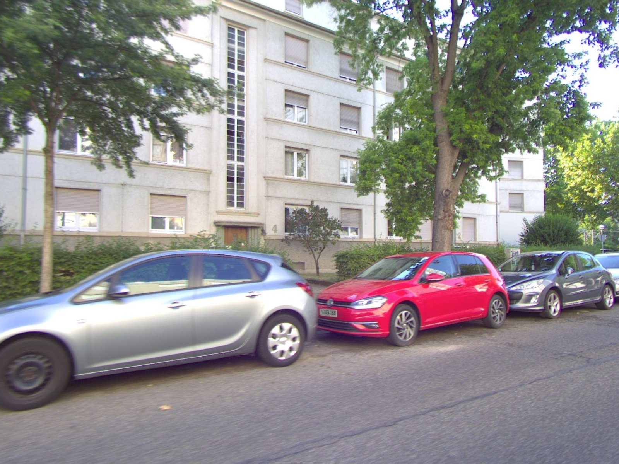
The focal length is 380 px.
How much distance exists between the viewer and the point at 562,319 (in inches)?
321

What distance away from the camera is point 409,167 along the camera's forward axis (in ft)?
46.3

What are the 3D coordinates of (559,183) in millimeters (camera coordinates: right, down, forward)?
(31227, -5795, 48777)

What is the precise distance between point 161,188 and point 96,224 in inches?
120

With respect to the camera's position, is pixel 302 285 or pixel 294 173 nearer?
pixel 302 285

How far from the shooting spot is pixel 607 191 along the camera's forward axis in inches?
1589

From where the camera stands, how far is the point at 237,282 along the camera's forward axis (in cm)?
472

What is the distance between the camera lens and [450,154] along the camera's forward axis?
46.7 feet

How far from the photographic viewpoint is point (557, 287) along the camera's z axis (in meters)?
8.93

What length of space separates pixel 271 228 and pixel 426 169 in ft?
27.5

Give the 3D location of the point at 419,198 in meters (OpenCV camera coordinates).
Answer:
(4.76, -1.39, 16.65)

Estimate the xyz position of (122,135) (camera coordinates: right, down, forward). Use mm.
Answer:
(-4681, -2302, 9363)

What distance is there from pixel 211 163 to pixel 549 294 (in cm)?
1471

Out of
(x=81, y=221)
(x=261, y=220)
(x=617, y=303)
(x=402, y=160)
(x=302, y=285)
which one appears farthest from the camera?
(x=261, y=220)

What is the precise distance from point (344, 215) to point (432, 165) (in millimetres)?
7284

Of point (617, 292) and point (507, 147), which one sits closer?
point (617, 292)

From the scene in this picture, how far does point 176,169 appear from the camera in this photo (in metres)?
17.3

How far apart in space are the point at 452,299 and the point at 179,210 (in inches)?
547

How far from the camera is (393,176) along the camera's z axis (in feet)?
46.5

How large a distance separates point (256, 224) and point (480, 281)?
535 inches

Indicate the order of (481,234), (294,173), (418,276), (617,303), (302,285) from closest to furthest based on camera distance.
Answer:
(302,285), (418,276), (617,303), (294,173), (481,234)

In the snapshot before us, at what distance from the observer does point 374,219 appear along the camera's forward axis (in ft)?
77.7

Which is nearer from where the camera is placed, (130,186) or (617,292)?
(617,292)
